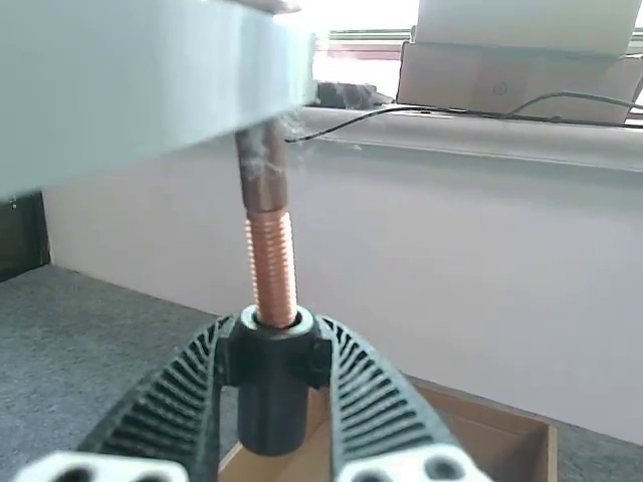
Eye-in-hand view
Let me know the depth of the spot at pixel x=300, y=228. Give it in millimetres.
Approximately 489 millimetres.
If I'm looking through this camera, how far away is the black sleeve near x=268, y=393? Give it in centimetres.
11.3 centimetres, roughly.
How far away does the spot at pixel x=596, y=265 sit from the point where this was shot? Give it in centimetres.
Its depth is about 36.8 centimetres.
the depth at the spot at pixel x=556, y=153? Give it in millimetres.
Somewhere near 291 millimetres.
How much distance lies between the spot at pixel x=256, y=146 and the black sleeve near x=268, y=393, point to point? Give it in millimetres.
roughly 60 millimetres
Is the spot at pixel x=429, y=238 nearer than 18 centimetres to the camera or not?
No
